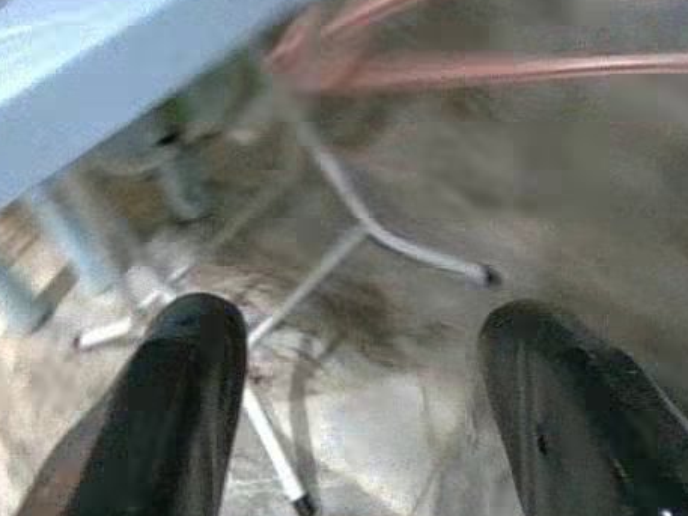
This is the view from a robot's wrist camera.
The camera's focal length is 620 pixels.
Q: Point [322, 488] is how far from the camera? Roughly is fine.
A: about 34 in
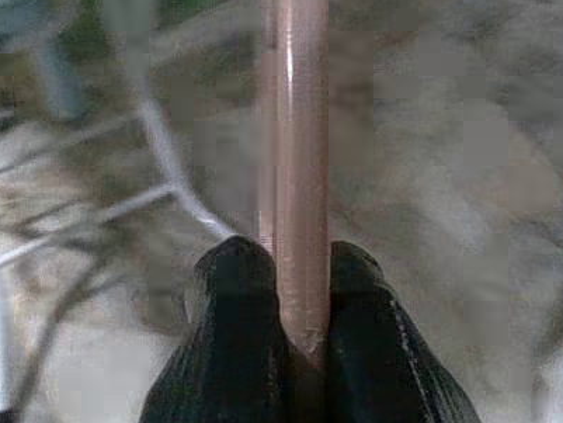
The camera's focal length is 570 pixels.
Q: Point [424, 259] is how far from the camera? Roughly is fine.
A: about 40 in
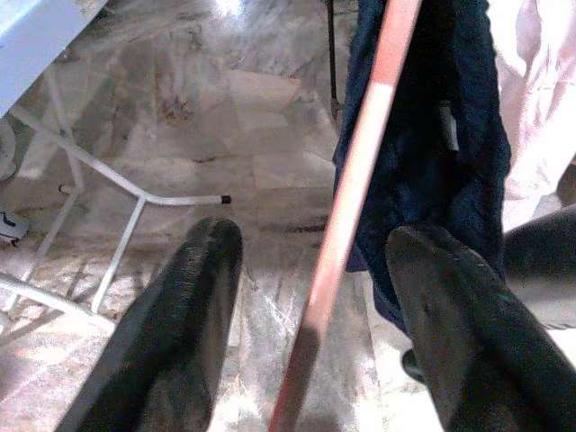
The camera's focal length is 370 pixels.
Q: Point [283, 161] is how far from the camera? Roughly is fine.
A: about 45 in
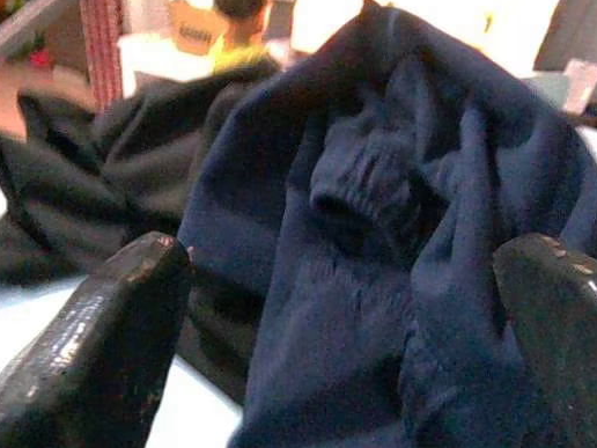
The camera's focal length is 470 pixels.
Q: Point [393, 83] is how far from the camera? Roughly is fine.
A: about 8 in
